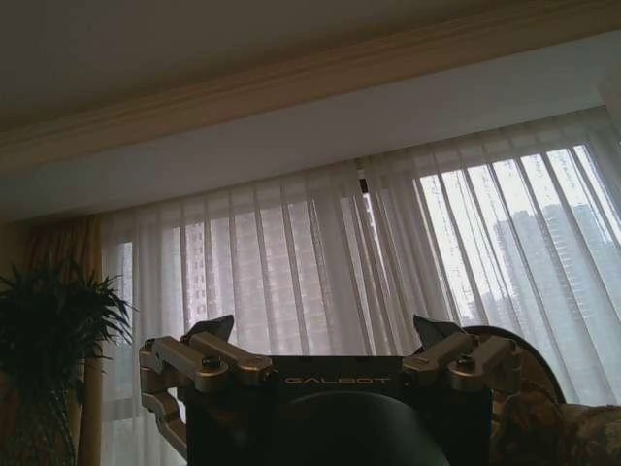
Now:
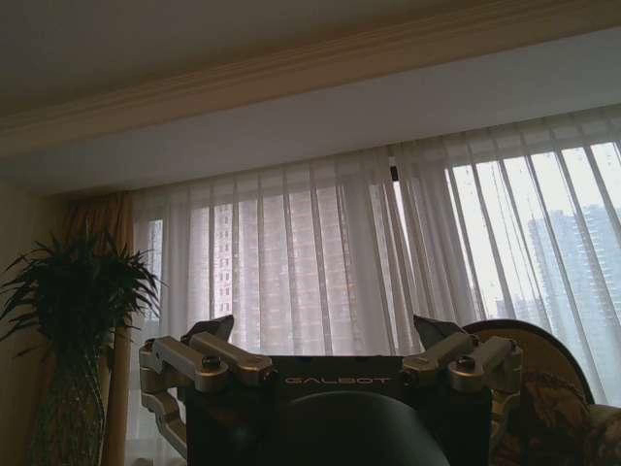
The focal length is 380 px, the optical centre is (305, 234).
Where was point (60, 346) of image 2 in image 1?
[24, 383]
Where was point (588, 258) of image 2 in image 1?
[551, 260]
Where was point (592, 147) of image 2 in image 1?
[548, 153]
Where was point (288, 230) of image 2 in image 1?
[261, 246]
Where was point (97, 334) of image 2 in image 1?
[65, 368]
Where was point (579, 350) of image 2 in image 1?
[550, 353]
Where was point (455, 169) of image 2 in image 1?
[422, 179]
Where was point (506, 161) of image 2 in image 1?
[469, 170]
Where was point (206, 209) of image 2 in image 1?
[177, 229]
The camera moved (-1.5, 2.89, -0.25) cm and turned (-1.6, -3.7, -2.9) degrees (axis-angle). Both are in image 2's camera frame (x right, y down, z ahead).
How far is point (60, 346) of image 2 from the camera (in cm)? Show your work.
Same point in image 1: (24, 383)
Lens distortion: small
Without the rotation = (24, 383) rotated by (1.6, 3.7, 2.9) degrees = (56, 352)
Shift in y = 352 - 346 = 6 px, too small to triangulate
Estimated depth ≈ 182.3 cm
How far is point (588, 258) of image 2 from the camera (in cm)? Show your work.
Same point in image 1: (551, 260)
Lens distortion: small
Without the rotation = (551, 260) rotated by (1.6, 3.7, 2.9) degrees = (585, 264)
Shift in y = 264 - 258 = 6 px, too small to triangulate
Estimated depth ≈ 218.2 cm
